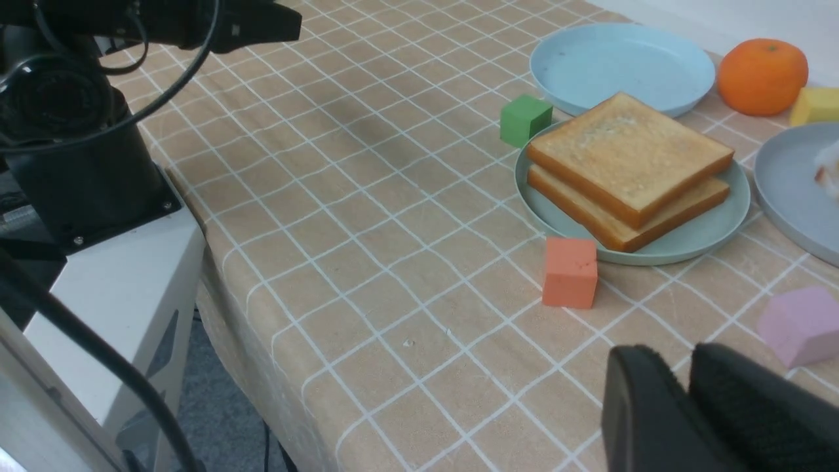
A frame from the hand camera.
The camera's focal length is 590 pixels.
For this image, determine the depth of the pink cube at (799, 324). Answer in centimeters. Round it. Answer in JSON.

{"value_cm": 37}

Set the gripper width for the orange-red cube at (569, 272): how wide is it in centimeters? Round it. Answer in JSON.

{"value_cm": 4}

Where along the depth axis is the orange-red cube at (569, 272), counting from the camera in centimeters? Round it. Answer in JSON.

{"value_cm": 40}

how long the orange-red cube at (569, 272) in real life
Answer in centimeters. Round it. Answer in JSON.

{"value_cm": 5}

